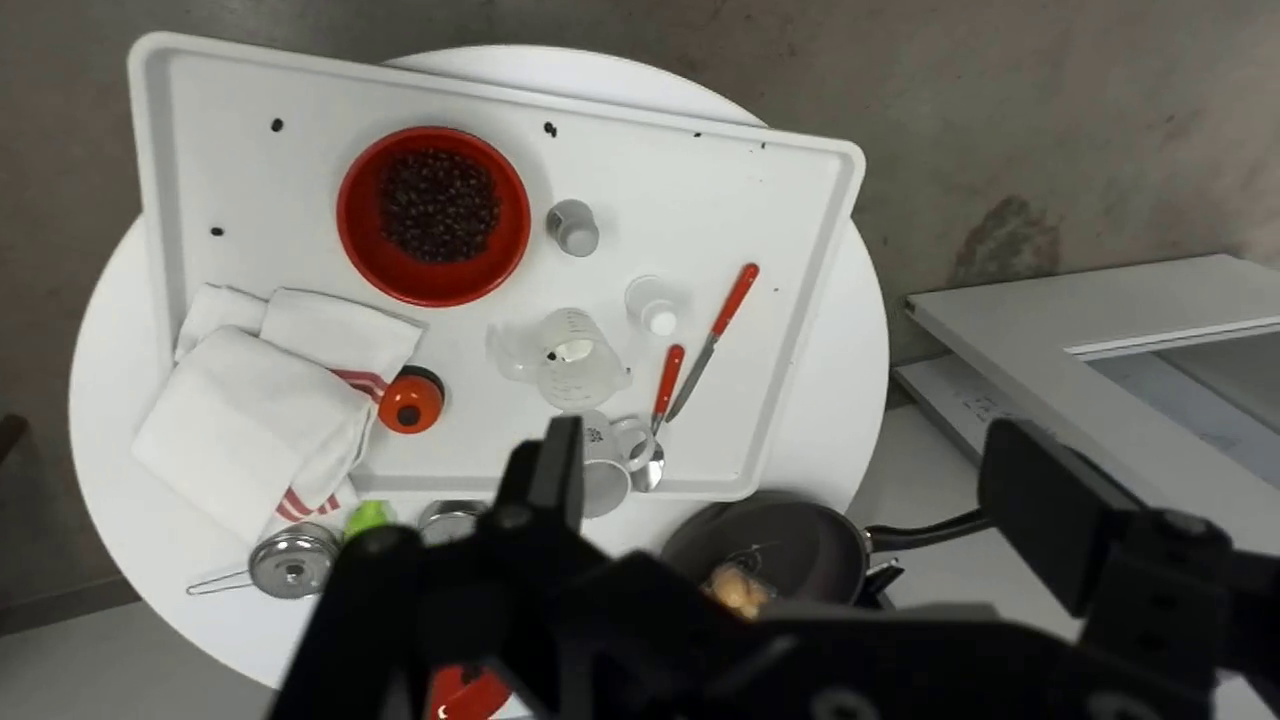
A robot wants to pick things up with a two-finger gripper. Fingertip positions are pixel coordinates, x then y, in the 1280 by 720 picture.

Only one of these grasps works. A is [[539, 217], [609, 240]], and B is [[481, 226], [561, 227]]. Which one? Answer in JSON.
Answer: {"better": "A", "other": "finger_hits_object"}

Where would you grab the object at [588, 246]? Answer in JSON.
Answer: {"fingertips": [[546, 240], [603, 215]]}

